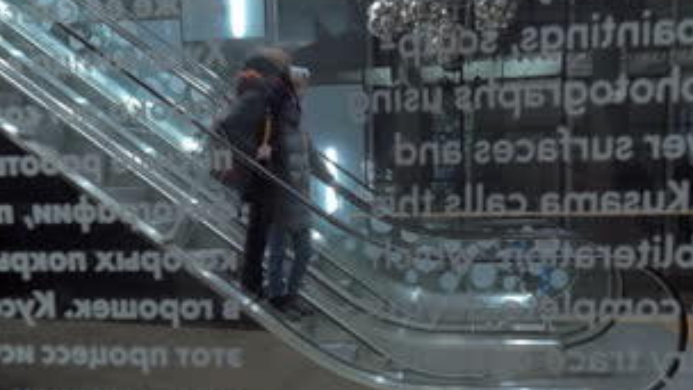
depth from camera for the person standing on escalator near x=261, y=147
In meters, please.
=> ~4.751 meters
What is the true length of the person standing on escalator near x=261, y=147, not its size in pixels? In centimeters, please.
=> ~160.3 centimeters
